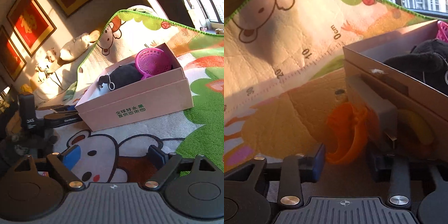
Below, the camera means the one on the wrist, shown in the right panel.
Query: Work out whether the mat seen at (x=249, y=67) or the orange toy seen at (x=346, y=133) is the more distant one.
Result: The mat
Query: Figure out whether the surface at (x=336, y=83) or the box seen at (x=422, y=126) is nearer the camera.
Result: The box seen at (x=422, y=126)
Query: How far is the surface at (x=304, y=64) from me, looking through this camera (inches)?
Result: 19.8in
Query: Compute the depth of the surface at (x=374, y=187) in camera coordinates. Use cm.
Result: 13.8cm
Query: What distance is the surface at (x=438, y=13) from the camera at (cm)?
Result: 188.6cm
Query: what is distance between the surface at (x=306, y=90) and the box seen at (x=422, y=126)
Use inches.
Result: 8.0in
